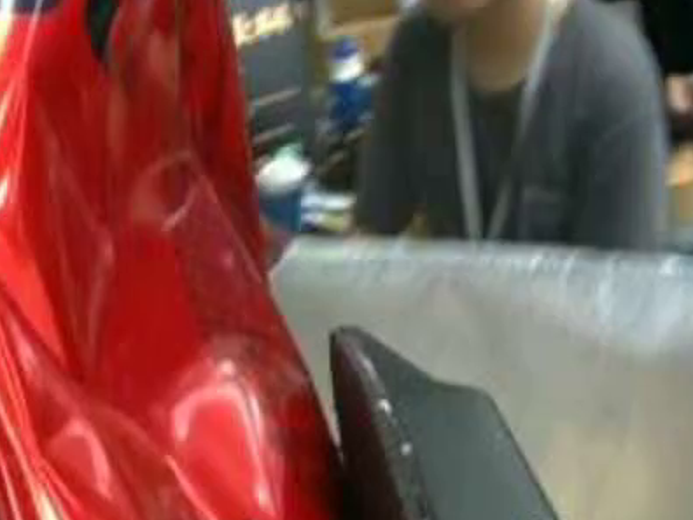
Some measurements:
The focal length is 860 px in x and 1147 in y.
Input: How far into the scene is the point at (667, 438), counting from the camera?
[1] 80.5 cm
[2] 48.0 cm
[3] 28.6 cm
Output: [2] 48.0 cm
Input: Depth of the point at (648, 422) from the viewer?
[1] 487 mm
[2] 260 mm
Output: [1] 487 mm
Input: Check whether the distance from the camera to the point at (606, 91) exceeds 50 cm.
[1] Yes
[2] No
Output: [1] Yes
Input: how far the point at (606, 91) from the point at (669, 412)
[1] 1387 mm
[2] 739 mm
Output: [2] 739 mm
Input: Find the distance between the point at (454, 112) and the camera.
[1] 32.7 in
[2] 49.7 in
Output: [2] 49.7 in
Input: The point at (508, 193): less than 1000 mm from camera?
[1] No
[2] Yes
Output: [1] No
